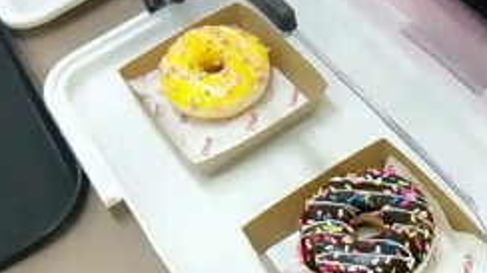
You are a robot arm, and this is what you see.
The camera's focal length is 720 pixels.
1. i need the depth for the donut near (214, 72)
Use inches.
24.9 inches
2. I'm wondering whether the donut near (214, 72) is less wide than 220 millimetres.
yes
